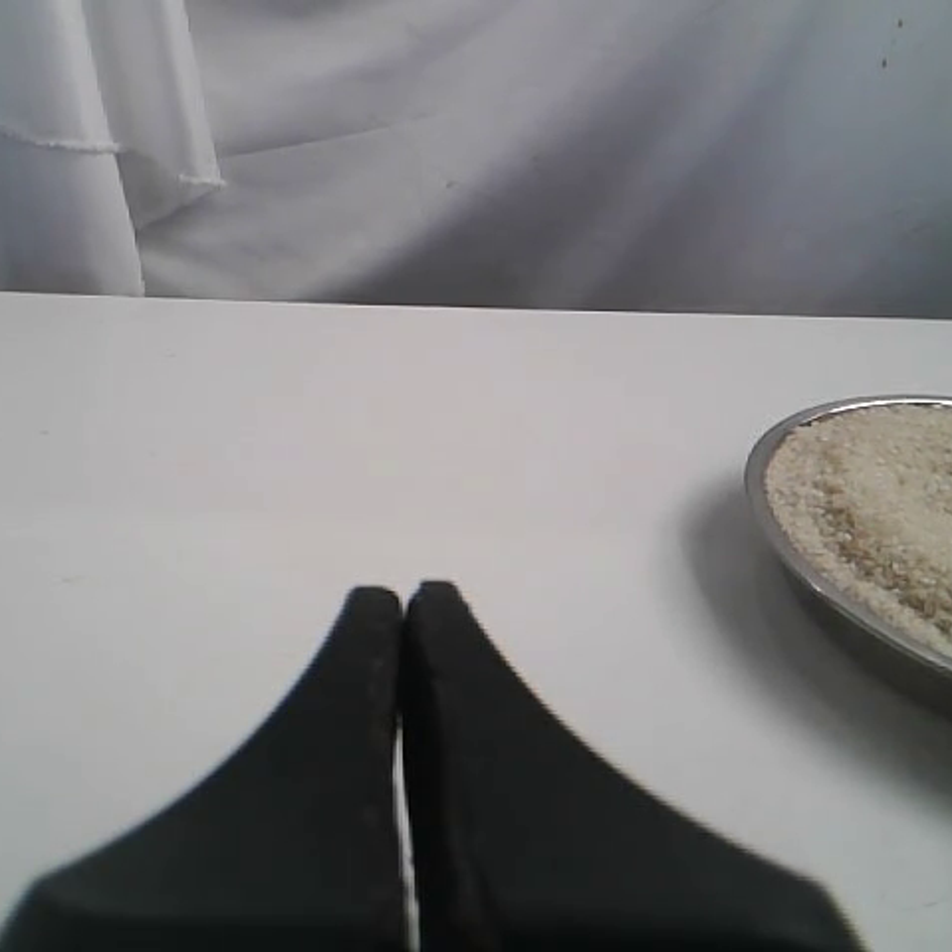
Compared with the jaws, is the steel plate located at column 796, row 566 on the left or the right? Right.
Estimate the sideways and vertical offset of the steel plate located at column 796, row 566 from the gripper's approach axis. Right by 5.8 in; down by 4.0 in.
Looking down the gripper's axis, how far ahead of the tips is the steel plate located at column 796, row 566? 8.7 in.
